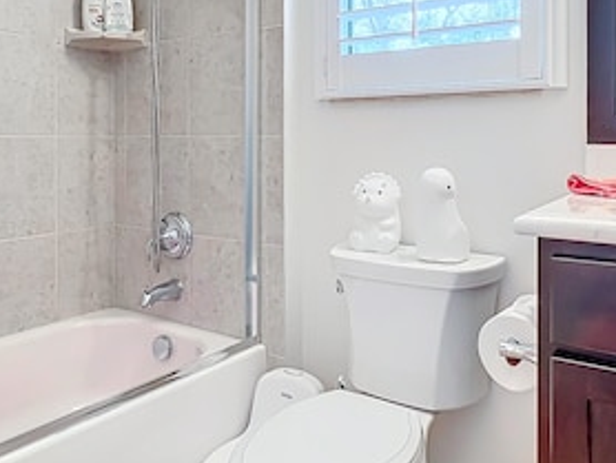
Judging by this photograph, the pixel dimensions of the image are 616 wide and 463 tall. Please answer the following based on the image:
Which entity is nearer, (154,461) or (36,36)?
(154,461)

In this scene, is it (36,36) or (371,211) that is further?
(36,36)

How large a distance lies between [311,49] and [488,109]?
547 millimetres

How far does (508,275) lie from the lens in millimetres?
1476

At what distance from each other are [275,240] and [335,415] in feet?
1.91

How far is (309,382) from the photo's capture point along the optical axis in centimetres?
172

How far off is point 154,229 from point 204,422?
658 millimetres

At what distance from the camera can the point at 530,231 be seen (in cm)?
95

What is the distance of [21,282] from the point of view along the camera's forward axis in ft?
6.39

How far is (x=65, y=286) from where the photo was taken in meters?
2.08

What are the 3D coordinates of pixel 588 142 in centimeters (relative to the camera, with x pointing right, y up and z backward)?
(61, 20, -132)

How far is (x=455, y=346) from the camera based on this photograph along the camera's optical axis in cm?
143

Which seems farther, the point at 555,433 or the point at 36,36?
the point at 36,36

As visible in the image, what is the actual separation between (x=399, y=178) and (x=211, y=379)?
0.72 meters

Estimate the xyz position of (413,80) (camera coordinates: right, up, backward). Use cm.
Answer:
(27, 39, -152)

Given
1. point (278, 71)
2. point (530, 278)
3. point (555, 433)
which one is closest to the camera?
point (555, 433)

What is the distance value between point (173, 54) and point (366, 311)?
1.04m

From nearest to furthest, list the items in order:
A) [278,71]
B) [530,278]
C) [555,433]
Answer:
[555,433] < [530,278] < [278,71]

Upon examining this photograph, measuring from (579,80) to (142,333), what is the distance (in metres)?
1.51

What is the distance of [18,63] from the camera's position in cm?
184

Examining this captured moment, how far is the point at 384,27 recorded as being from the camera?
1550mm

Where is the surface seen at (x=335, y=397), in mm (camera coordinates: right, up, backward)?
(64, -352, -1437)

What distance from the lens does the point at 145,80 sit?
2034 mm
